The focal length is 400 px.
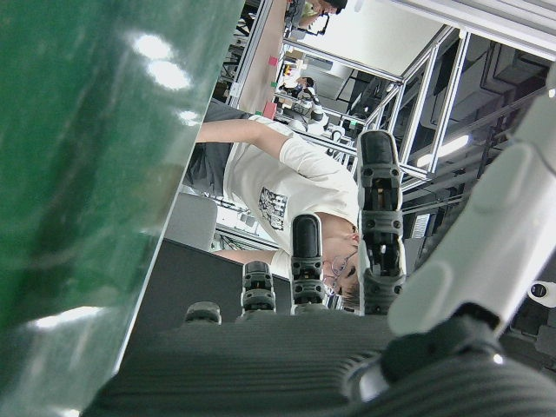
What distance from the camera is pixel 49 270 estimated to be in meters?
0.108

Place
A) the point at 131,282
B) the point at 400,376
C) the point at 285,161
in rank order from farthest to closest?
the point at 285,161, the point at 131,282, the point at 400,376

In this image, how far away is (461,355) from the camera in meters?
0.072

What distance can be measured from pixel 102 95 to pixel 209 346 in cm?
6.9

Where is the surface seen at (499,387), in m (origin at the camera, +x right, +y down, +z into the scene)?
(0.037, 0.030, 0.067)

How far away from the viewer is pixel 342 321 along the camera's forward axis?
0.116m

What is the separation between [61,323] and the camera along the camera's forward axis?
0.417ft

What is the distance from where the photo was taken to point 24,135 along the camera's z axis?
3.14 inches

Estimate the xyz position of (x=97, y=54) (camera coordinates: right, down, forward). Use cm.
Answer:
(-4.3, -3.7, 9.5)

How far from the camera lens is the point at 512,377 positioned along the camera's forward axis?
2.69 inches

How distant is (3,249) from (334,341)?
3.12 inches

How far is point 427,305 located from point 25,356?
10.7 centimetres

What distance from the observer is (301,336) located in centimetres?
10.5

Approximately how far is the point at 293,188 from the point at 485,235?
130.8 centimetres

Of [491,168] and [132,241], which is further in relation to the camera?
[132,241]

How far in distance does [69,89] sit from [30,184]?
22mm

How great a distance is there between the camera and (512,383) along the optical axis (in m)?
0.068

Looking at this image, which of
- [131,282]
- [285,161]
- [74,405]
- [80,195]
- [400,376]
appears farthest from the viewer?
[285,161]

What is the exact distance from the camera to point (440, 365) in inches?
2.83

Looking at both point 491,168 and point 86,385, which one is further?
point 86,385

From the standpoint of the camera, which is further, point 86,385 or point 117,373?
point 86,385

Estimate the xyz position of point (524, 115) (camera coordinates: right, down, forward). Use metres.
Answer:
(0.052, -0.021, 0.086)

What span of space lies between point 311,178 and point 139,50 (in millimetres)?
1236
